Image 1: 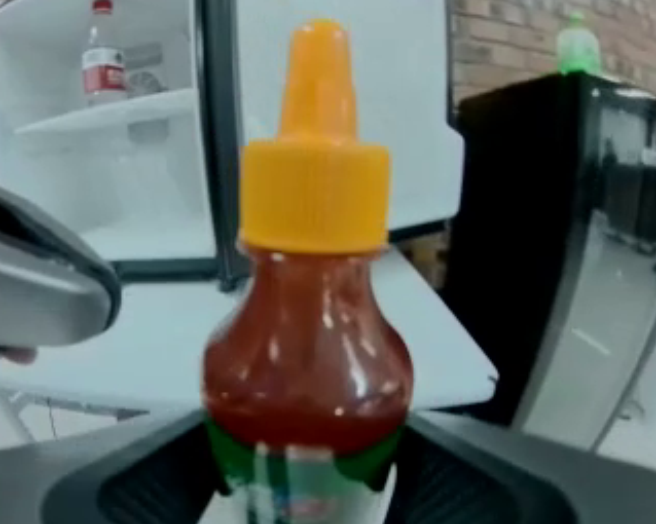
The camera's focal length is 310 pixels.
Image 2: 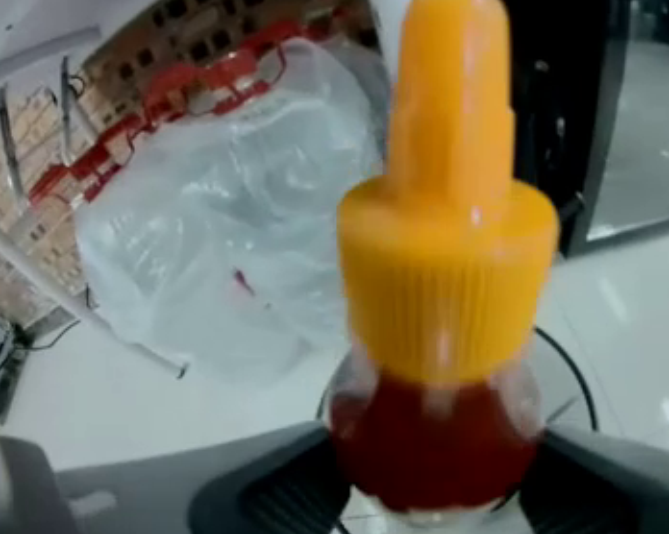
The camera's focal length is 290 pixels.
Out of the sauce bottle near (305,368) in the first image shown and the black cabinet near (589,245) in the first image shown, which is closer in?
The sauce bottle.

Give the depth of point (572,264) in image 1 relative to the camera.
413 millimetres.

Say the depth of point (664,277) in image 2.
341 millimetres.

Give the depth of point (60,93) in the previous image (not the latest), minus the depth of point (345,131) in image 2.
157 millimetres.

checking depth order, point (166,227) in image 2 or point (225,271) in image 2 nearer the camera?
Point (166,227) in image 2.

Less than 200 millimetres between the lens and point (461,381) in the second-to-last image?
Nope.

